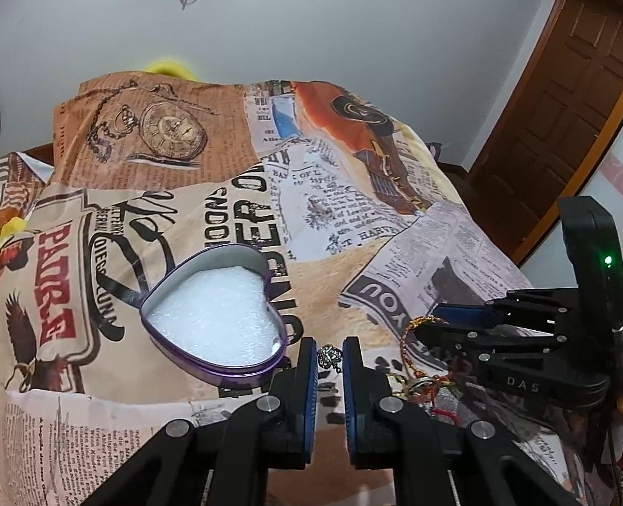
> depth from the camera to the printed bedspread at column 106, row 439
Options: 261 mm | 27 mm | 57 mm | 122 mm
122 mm
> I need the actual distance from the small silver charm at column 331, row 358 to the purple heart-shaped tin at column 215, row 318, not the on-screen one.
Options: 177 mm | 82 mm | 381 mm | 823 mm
82 mm
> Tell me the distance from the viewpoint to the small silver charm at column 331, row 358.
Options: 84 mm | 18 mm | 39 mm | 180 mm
180 mm
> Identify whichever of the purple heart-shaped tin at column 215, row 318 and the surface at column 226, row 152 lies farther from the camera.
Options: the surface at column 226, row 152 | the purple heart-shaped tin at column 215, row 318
the surface at column 226, row 152
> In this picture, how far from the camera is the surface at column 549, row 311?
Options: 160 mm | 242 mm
160 mm
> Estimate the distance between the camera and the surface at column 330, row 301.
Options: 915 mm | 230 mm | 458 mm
230 mm
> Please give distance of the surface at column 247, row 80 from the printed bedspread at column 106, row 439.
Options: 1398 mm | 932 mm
1398 mm
